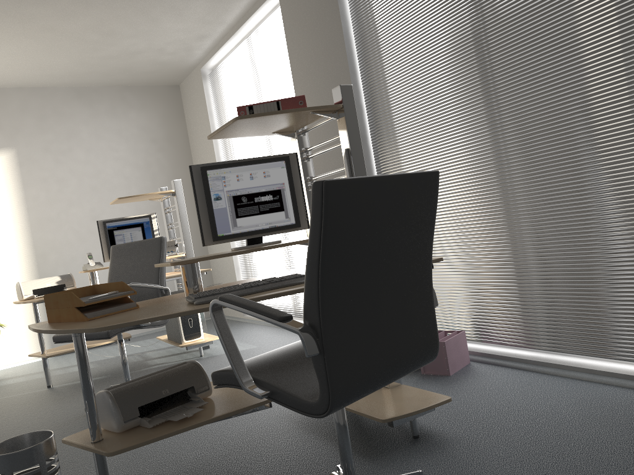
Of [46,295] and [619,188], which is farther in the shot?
[619,188]

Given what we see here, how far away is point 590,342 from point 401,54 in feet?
6.67

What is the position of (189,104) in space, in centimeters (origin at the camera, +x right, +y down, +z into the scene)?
(-158, -164, 677)

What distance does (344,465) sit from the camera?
1.69 meters

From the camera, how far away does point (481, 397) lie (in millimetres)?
2620

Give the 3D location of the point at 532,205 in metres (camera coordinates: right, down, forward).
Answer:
(1.11, -0.16, 2.83)

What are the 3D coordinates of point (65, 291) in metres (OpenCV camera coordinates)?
(-1.05, 0.23, 2.29)

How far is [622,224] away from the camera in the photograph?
245cm

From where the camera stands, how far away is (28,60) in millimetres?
5327

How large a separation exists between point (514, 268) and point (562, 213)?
1.42 ft

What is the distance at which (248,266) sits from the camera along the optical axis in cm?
612

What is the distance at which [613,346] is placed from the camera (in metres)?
2.57

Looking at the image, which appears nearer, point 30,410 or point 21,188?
point 30,410

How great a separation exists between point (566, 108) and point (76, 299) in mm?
2304

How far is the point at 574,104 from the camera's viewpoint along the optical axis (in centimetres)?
255

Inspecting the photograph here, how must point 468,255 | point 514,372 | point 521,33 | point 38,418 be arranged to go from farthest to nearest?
point 38,418 → point 468,255 → point 514,372 → point 521,33

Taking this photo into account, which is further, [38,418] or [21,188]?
[21,188]

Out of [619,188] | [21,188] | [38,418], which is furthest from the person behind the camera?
[21,188]

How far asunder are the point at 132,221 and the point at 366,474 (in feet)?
11.9

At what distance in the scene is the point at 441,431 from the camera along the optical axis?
7.58 ft

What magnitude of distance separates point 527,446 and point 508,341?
3.69 ft

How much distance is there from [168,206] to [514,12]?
3680 mm

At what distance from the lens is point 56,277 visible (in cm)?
473
